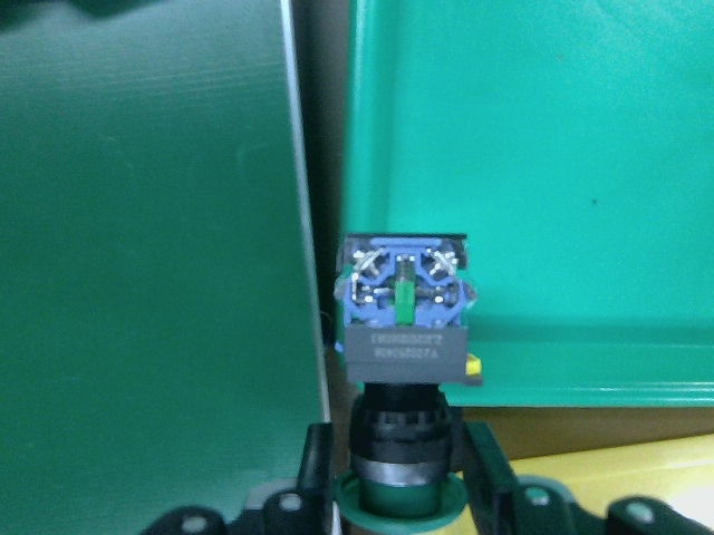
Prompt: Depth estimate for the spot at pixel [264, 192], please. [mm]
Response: 160 millimetres.

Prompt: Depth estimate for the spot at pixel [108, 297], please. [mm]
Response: 162 millimetres.

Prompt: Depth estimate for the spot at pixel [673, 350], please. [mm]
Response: 248 millimetres.

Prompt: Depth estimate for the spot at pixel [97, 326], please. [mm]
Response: 164 millimetres.

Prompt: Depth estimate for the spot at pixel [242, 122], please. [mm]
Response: 156 millimetres.

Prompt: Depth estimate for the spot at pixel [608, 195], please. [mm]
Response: 236 millimetres.

